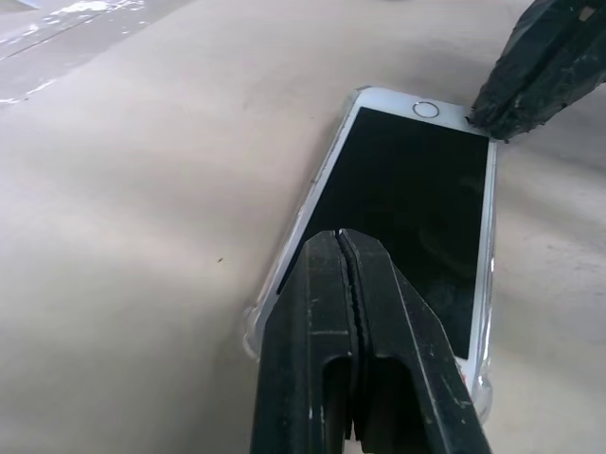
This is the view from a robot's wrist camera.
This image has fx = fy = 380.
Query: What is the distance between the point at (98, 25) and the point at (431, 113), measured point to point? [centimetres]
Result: roughly 18.5 centimetres
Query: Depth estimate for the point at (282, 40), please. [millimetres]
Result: roughly 196 millimetres
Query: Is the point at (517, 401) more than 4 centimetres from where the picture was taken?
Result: yes
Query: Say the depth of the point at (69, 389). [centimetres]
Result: roughly 8.6 centimetres
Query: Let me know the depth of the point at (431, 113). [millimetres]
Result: roughly 157 millimetres
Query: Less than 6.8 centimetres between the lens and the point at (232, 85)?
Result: no
